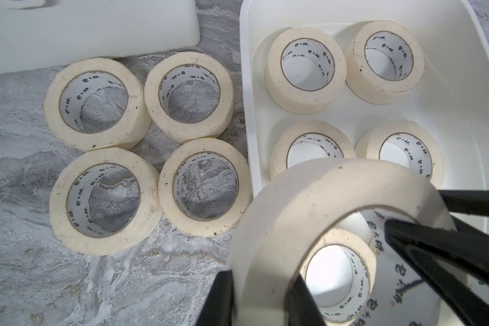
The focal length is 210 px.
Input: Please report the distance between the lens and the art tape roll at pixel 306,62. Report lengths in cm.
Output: 35.0cm
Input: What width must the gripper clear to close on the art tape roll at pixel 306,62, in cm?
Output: 11.3cm
